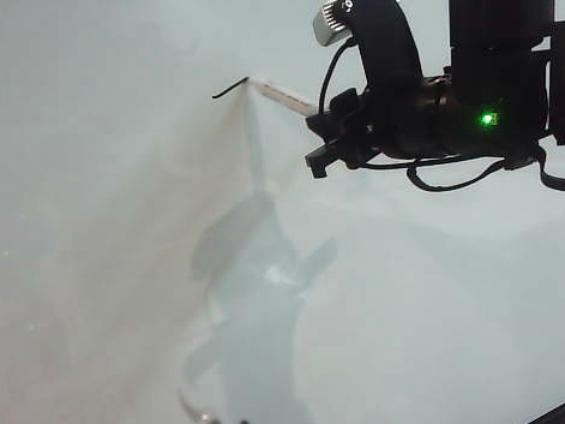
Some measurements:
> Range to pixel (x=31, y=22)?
~0.484 m.
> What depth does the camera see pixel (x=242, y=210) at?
~0.585 m.
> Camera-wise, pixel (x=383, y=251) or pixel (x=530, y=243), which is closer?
Pixel (x=383, y=251).
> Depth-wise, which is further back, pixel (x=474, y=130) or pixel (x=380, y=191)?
Pixel (x=380, y=191).
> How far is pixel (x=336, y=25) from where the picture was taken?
~0.399 m.
